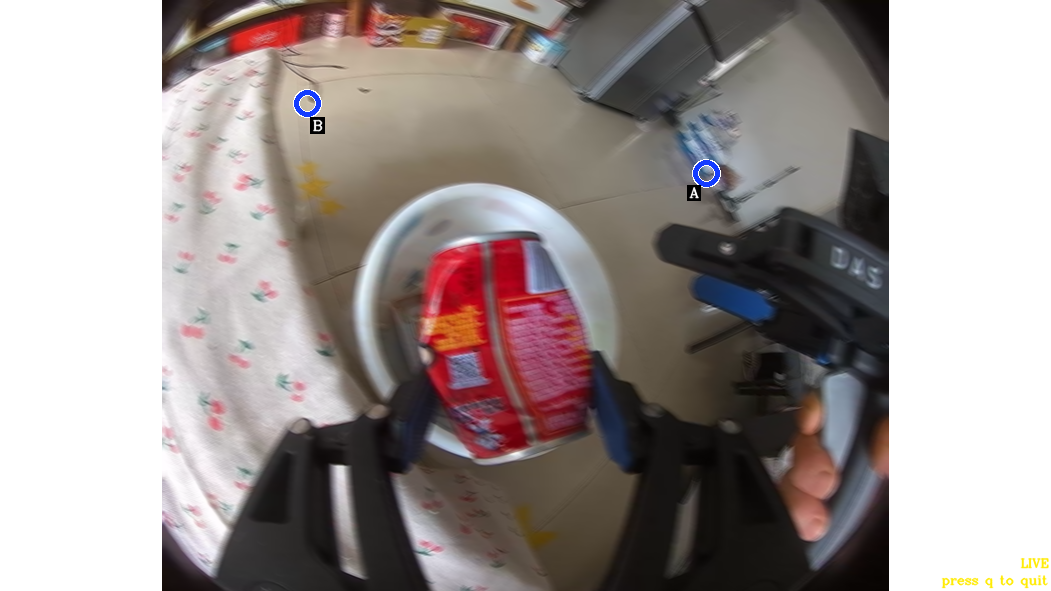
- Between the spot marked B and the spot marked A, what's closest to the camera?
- The spot marked B.
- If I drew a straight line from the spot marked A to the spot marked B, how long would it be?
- Roughly 294.5 cm.
